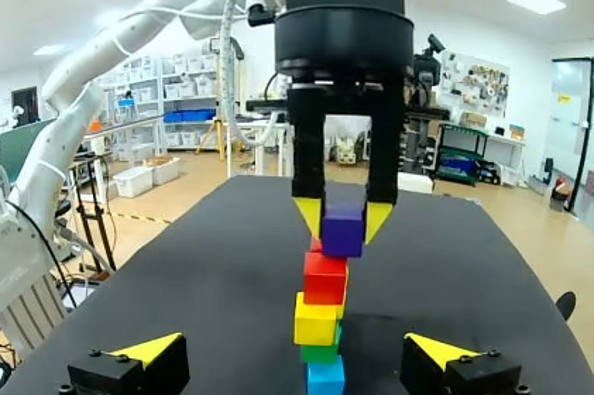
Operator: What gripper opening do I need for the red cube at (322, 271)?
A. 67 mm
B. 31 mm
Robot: B
